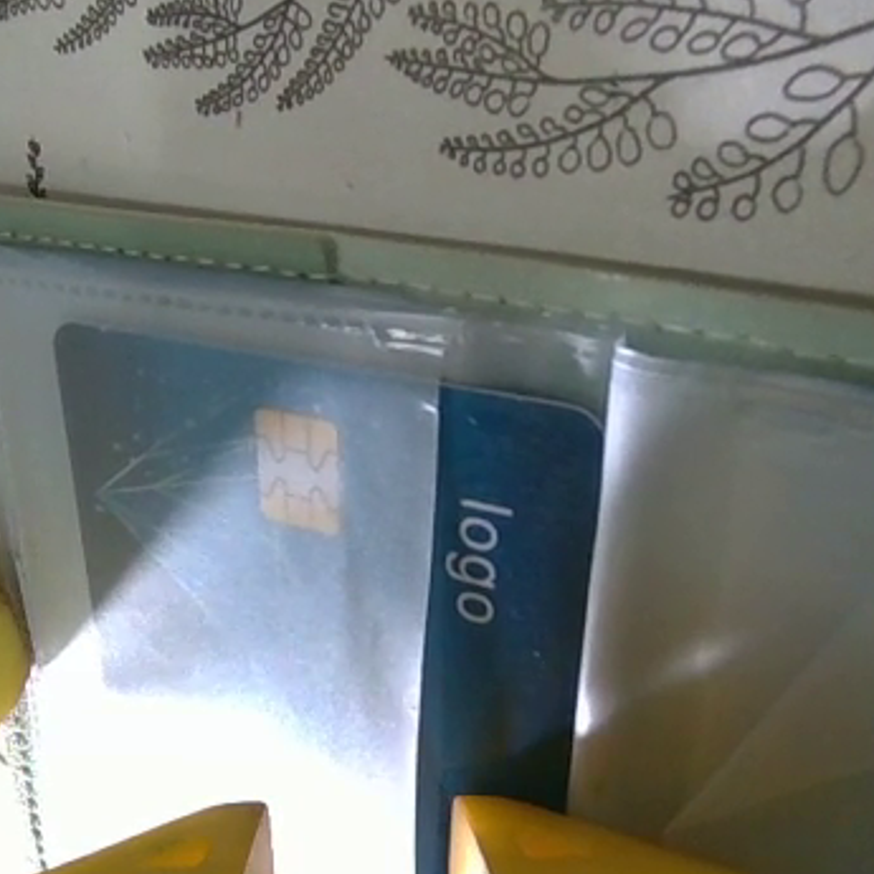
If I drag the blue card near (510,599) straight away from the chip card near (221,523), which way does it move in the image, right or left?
Right
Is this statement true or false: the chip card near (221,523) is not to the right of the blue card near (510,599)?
True
